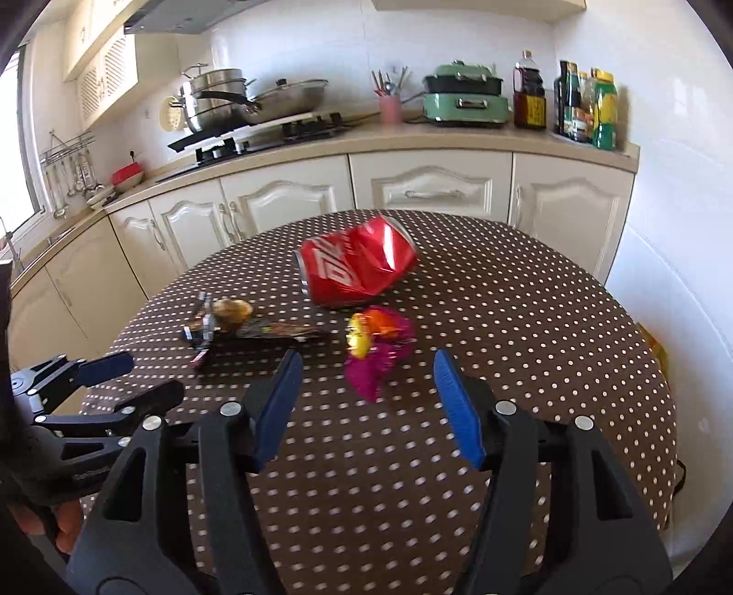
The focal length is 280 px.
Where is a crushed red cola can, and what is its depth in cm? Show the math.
Location: (347, 267)
Opposite edges: (303, 282), (414, 244)
Size in the image = sqrt((414 - 303)**2 + (282 - 244)**2) = 117 px
True size ~ 9.8 cm
Distance = focal length * true size / size in the image = 280 * 9.8 / 117 = 23.5 cm
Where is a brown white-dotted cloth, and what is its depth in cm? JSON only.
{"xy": [370, 499], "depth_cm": 11.7}
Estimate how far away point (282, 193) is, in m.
0.730
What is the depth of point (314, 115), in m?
0.717
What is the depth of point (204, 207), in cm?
79.4
